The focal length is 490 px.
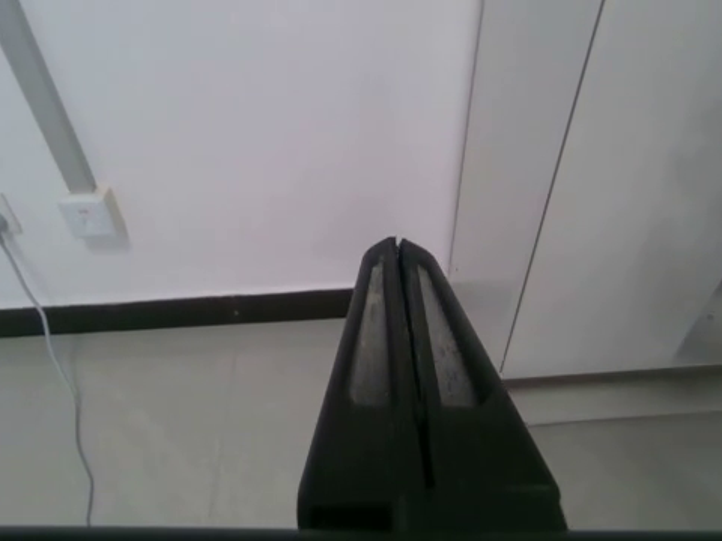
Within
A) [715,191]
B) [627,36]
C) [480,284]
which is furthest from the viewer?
[480,284]

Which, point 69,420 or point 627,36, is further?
point 69,420

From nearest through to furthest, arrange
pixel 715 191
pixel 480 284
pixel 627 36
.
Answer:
pixel 627 36 < pixel 715 191 < pixel 480 284

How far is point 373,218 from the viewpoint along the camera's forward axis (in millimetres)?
684

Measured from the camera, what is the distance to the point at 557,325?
0.525 metres

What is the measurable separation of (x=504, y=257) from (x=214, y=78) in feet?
1.242

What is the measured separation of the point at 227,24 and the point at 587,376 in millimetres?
651

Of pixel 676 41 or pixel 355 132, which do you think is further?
pixel 355 132

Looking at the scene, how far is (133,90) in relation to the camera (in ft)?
1.810

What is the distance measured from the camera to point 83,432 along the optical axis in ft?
2.145

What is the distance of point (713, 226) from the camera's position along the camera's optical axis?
0.458 metres

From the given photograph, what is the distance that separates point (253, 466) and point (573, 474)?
0.415 metres

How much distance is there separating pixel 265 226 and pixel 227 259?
0.079 metres

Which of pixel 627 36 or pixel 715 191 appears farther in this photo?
pixel 715 191

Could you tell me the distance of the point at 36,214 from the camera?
2.068ft

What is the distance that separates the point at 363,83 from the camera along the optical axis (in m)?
0.572

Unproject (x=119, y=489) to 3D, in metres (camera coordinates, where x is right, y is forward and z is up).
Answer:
(-0.305, 0.605, -0.276)

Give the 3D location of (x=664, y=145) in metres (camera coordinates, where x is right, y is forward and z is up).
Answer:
(0.243, 0.392, 0.101)

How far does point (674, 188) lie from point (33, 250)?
2.496ft

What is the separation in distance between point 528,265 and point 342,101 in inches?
11.53

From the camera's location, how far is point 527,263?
0.460 metres

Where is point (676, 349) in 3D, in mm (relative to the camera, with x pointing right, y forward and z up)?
(379, 586, -95)

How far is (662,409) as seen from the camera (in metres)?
0.692
